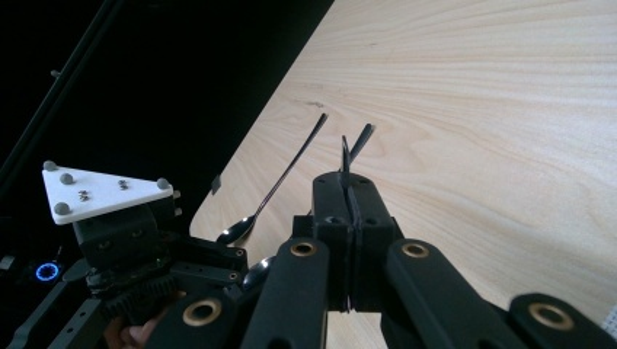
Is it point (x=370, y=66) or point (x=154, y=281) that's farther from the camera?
Point (x=370, y=66).
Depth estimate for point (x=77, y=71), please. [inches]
34.6in.
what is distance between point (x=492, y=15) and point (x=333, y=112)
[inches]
6.2in.
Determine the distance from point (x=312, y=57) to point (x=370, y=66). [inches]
7.2in.
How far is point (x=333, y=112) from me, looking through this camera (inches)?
12.9in.
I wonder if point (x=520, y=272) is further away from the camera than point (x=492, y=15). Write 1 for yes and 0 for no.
0
